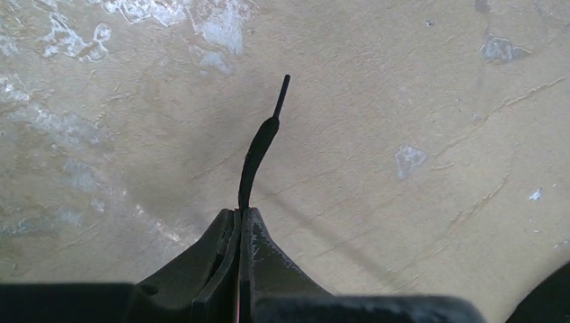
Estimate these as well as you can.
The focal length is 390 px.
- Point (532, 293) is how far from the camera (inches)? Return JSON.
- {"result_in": 9.5}
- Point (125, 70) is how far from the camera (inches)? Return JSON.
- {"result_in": 6.0}
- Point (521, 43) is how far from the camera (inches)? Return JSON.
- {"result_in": 7.7}
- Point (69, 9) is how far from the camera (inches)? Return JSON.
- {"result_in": 5.6}
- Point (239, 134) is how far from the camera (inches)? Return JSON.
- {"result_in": 6.8}
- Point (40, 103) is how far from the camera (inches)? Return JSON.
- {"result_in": 5.8}
